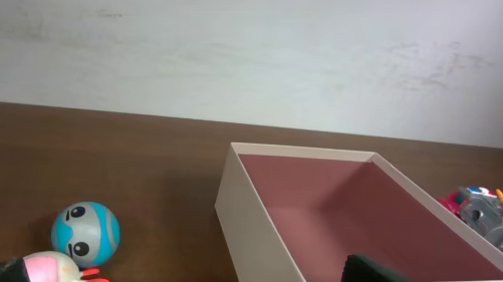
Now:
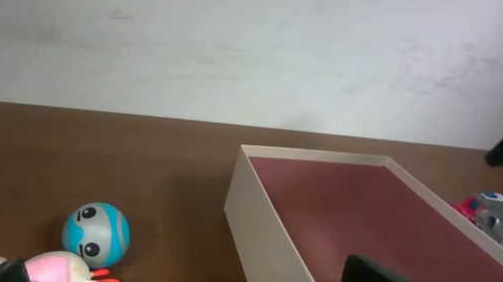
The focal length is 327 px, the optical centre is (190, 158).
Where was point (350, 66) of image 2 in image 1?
[339, 64]
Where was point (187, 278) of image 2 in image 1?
[177, 276]
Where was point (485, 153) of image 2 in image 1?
[469, 148]
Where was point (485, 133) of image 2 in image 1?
[469, 129]
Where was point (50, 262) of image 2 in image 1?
[39, 262]
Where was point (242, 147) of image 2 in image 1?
[232, 144]
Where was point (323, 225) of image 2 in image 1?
[313, 221]
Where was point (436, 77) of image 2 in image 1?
[422, 74]
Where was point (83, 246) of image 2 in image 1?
[72, 245]
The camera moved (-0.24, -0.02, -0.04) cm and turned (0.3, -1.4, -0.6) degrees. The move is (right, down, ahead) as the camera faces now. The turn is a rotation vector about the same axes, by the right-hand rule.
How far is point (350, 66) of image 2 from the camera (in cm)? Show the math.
In image 1: (339, 64)
Lens distortion: small
Without the rotation = (339, 64) rotated by (-0.3, 1.4, 0.6) degrees = (350, 66)
Parallax in x = 350 - 350 = 0 px, too small to triangulate
Depth ≈ 62.0 cm
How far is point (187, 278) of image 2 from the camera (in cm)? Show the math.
In image 1: (177, 276)
Lens distortion: small
Without the rotation = (177, 276) rotated by (-0.3, 1.4, 0.6) degrees = (184, 278)
Parallax in x = 184 - 187 = -3 px, too small to triangulate
Depth ≈ 30.9 cm
